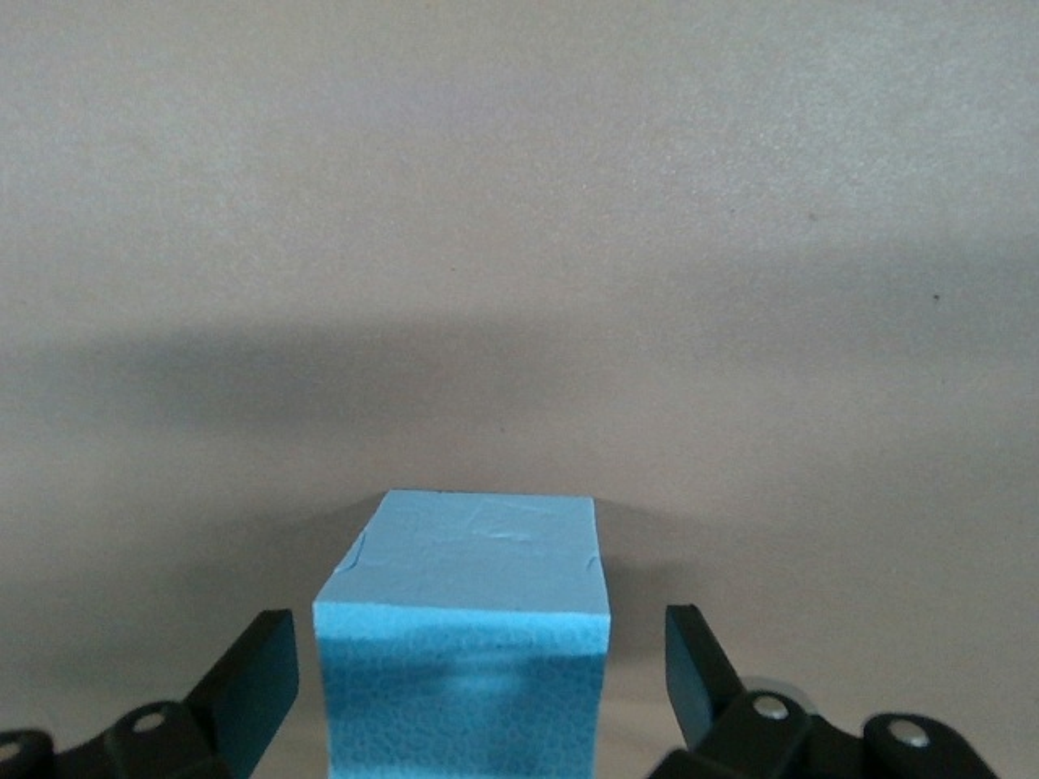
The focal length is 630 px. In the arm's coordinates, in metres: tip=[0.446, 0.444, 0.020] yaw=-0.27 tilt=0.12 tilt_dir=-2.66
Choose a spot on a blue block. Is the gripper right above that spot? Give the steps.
Blue block: at (463, 612)
Spot straight below the gripper: (482, 620)
Gap right in the picture ≈ 0.002 m
Gap up in the picture ≈ 0.024 m
Picture right, in the arm's axes = (cos(yaw), sin(yaw)) = (cos(-0.27), sin(-0.27)) = (0.964, -0.267)
Picture up, in the arm's axes = (-sin(yaw), cos(yaw)) = (0.267, 0.964)
Move = gap right × picture right + gap up × picture up = 0.002 × (0.964, -0.267) + 0.024 × (0.267, 0.964) = (0.008, 0.023) m
Target = tip + move = (0.446, 0.444) + (0.008, 0.023) = (0.454, 0.467) m
Length of the move = √(0.008² + 0.023²) = 0.024 m
Lined up (within 0.02 m)? 0.024 ≥ 0.02, so no
